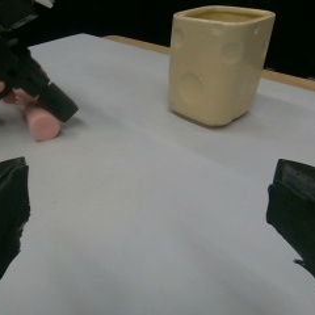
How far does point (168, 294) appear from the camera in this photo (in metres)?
0.170

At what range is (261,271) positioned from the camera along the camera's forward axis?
188 millimetres

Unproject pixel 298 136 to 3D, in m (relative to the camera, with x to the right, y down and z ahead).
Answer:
(0.146, -0.021, 0.321)

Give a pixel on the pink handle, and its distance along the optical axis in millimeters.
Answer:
(41, 125), 288 millimeters

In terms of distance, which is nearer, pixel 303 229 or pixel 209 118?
pixel 303 229

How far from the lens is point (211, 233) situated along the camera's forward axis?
20.9 centimetres

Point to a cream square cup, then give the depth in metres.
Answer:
[218, 62], 0.279 metres

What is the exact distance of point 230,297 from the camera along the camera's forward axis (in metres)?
0.172

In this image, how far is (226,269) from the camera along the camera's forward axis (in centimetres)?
18.7

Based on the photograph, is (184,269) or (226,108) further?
(226,108)

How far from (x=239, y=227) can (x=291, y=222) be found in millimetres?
132

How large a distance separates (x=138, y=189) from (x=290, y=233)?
163 millimetres

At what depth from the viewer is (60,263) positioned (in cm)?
18.1

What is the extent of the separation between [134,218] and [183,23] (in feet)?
0.643

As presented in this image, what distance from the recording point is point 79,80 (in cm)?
43.7

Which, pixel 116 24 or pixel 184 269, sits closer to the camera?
pixel 184 269

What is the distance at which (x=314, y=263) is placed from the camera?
8.1 cm

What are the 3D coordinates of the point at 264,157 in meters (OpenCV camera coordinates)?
(0.100, 0.001, 0.286)

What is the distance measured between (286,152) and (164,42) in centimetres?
140.4
